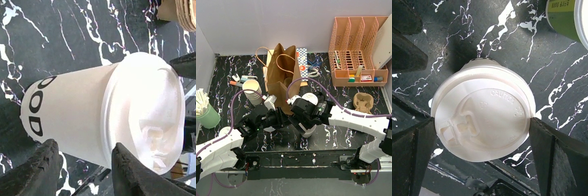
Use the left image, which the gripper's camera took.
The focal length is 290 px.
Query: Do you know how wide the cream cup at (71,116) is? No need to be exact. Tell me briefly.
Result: It's about 7 centimetres across.
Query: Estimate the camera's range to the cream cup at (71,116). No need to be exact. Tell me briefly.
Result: Close to 20 centimetres.
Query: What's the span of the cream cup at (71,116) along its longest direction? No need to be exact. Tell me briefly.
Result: It's 13 centimetres long.
